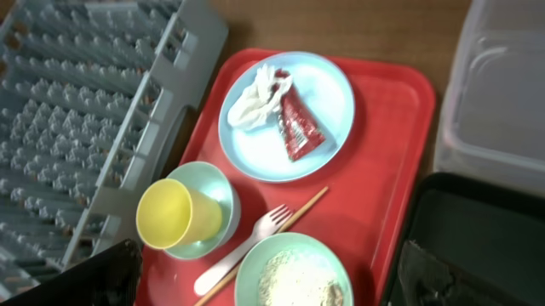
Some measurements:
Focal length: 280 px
Imagine someone sliding the bowl located at (197, 174) over to the red serving tray located at (354, 219). Right or left, in the image? right
From this view, does the plate located at (254, 149) appear wider than 30 centimetres? Reply YES or NO. NO
In comparison with the black tray located at (475, 221), is the red serving tray located at (354, 219) positioned left or right in the photo? left
left or right: which way does the plate located at (254, 149) go to reach the red serving tray located at (354, 219)? right
Considering only the image's vertical axis, to reach the black tray located at (475, 221), which way does the plate located at (254, 149) need to move? down
Considering only the image's vertical axis, to reach the black tray located at (475, 221), which way does the bowl located at (197, 174) need to move? down
